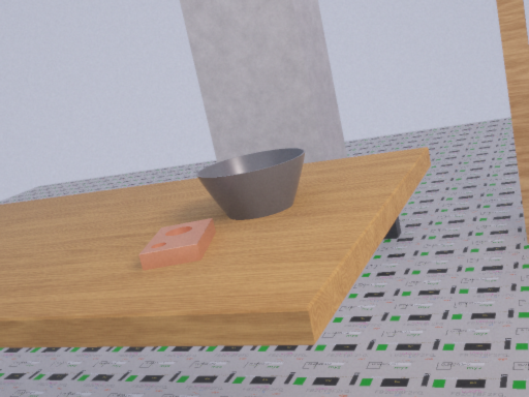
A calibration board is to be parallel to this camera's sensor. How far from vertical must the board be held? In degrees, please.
Around 12°
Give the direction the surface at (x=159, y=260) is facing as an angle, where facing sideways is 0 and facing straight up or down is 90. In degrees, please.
Around 0°
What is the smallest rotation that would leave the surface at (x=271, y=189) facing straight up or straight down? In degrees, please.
Around 66°
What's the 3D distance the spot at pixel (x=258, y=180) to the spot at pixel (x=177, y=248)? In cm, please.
Around 13.4 centimetres
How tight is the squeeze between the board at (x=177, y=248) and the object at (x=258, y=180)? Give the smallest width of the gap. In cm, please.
Around 3.1 centimetres
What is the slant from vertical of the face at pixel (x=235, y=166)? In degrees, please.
Around 21°
